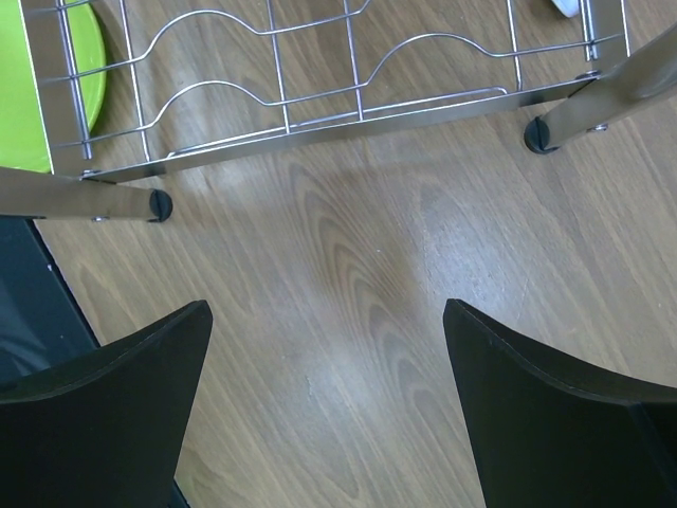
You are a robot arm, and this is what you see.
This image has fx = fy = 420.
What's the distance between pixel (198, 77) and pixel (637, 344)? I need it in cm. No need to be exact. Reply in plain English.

Pixel (198, 77) and pixel (637, 344) sit about 34 cm from each other.

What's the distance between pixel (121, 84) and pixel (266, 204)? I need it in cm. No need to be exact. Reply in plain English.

Pixel (121, 84) and pixel (266, 204) sit about 13 cm from each other.

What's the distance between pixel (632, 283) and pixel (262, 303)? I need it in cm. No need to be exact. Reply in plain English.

Pixel (632, 283) and pixel (262, 303) sit about 24 cm from each other.

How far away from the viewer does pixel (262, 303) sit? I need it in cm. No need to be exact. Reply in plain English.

Seen from the camera, pixel (262, 303) lies at a depth of 29 cm.

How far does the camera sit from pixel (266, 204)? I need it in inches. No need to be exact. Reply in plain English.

In camera coordinates, pixel (266, 204) has a depth of 11 in.

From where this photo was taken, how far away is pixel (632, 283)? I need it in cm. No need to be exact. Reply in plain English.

In this image, the depth of pixel (632, 283) is roughly 26 cm.

